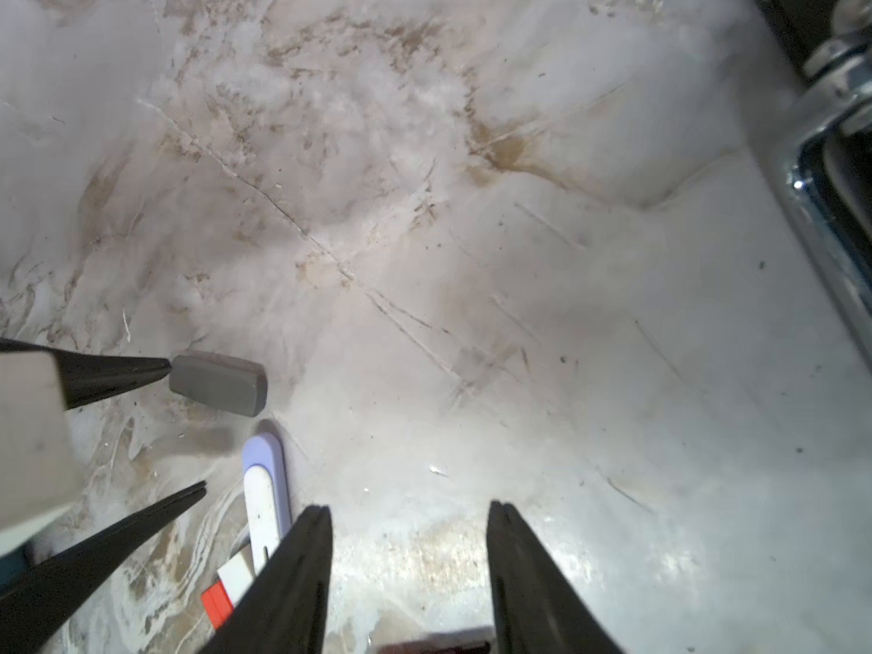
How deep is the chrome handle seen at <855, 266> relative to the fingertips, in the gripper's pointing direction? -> Looking down the gripper's axis, the fingertips are behind the chrome handle seen at <855, 266> by 3.6 centimeters.
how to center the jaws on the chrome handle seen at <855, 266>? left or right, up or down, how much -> Aiming the tool tip at the chrome handle seen at <855, 266> without moving forward requires 11.8 centimeters right and 4.8 centimeters up.
